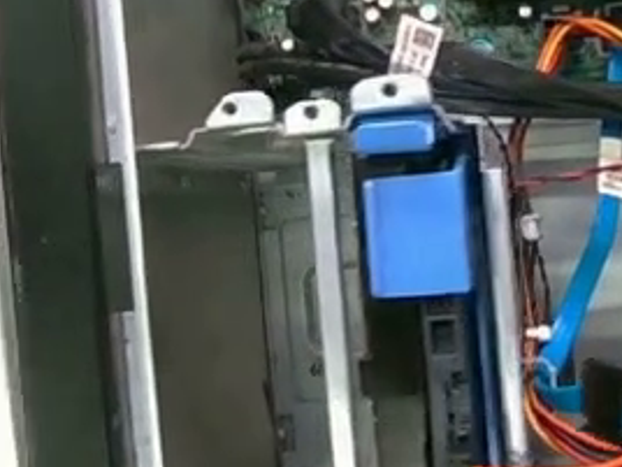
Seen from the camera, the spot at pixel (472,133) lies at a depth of 0.21 m.
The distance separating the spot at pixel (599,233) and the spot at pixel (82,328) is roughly 0.15 m.
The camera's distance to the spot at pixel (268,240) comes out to 0.37 m.
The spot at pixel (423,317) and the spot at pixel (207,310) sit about 0.12 m from each other.
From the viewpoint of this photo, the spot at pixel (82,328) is 0.20 m away.
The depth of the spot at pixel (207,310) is 0.30 m.
